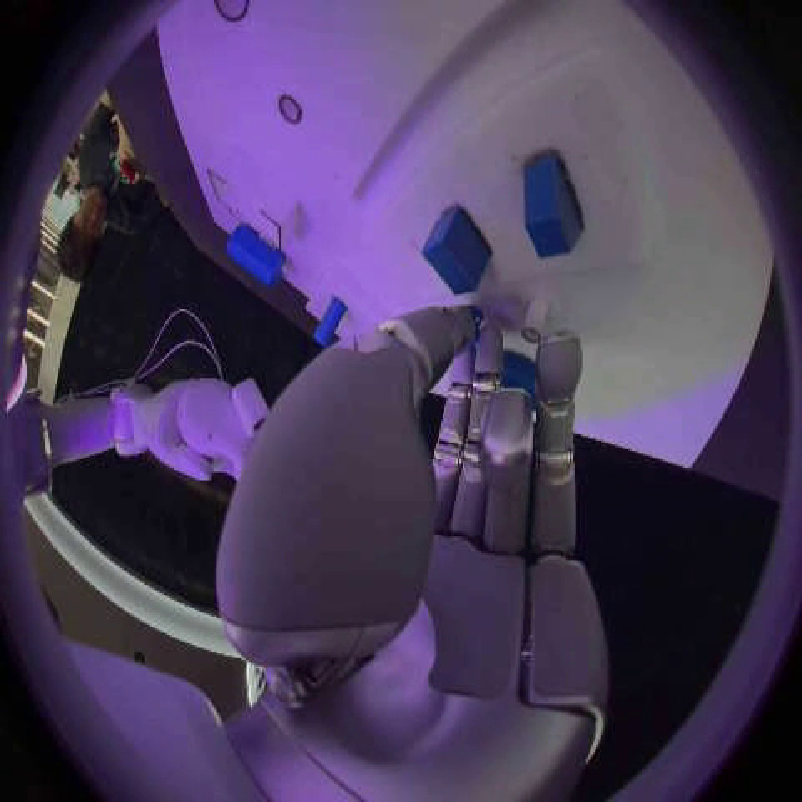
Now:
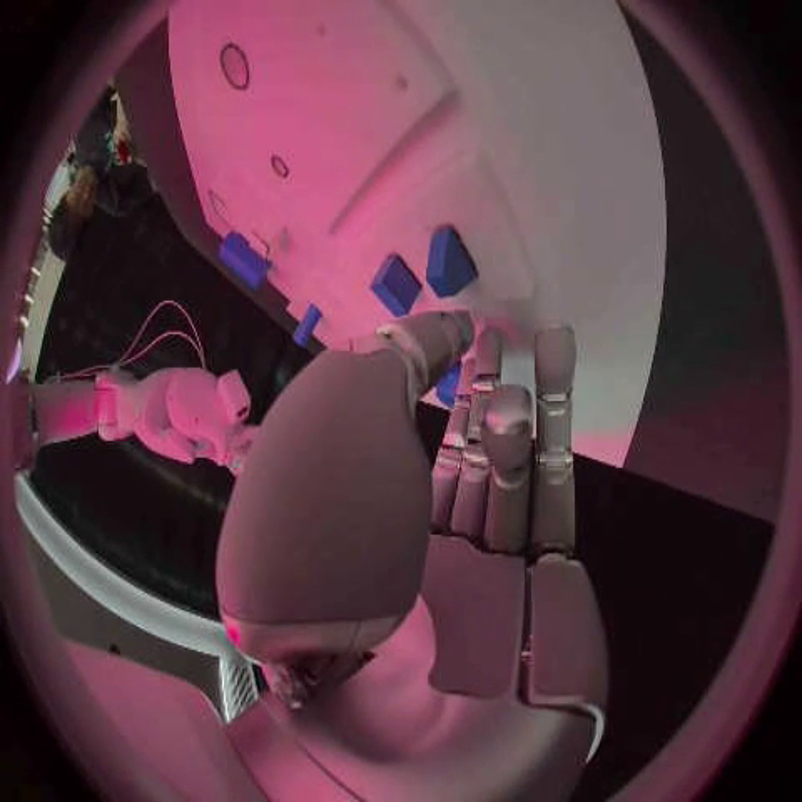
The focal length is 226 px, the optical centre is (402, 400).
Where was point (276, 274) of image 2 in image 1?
[291, 268]
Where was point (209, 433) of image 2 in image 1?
[224, 448]
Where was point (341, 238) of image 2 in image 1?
[374, 197]
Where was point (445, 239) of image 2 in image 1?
[549, 170]
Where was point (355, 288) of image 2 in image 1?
[390, 268]
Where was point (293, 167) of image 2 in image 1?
[306, 105]
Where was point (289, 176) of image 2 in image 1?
[303, 119]
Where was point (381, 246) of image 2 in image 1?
[434, 199]
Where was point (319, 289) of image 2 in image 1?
[344, 277]
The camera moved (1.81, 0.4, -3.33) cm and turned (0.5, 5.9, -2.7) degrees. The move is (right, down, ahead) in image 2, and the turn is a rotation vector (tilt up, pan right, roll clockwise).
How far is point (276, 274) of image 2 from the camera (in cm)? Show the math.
In image 1: (291, 268)
Lens distortion: too large to triangulate
Depth by eye ≈ 23.4 cm
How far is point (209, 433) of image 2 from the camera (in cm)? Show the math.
In image 1: (224, 448)
Lens distortion: too large to triangulate
Depth by eye ≈ 23.0 cm
